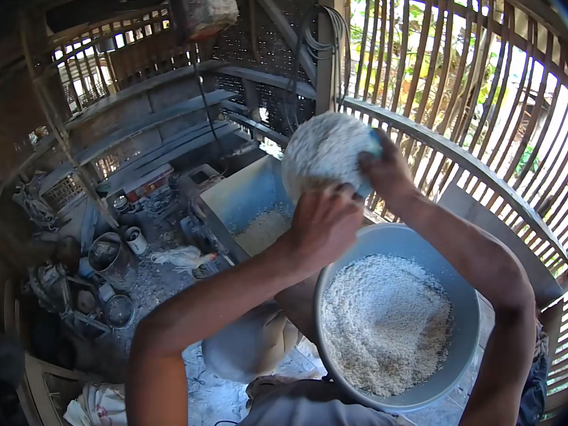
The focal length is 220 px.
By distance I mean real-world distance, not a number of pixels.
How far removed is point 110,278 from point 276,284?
1.555 metres

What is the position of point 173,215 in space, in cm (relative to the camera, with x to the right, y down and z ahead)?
(-99.0, 2.4, 183.2)

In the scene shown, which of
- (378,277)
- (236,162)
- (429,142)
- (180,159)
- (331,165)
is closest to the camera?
(331,165)

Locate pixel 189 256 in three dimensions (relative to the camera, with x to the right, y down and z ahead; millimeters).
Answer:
(-567, 265, 1250)

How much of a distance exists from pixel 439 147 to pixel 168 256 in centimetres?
156.4

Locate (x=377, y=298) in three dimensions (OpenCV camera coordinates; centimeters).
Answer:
(25.3, 22.8, 53.4)

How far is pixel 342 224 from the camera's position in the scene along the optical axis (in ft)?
0.792

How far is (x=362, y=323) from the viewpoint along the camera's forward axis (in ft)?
1.549

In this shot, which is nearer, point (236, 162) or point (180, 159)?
point (236, 162)

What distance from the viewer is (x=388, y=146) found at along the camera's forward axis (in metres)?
0.283

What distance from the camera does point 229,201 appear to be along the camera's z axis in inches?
21.40

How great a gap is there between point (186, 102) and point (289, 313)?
1.736 metres

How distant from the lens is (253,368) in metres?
0.768

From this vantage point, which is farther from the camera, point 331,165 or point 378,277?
point 378,277

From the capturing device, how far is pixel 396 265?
22.14 inches

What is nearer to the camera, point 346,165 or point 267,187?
point 346,165

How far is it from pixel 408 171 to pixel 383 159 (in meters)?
0.038

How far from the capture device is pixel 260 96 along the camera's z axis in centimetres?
139.0

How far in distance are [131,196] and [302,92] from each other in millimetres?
1461

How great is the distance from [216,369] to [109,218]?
4.194ft

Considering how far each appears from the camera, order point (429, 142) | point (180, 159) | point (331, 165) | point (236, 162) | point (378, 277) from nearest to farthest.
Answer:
point (331, 165)
point (378, 277)
point (429, 142)
point (236, 162)
point (180, 159)

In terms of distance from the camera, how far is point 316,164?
0.321 m

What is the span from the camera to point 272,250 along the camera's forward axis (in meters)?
0.265
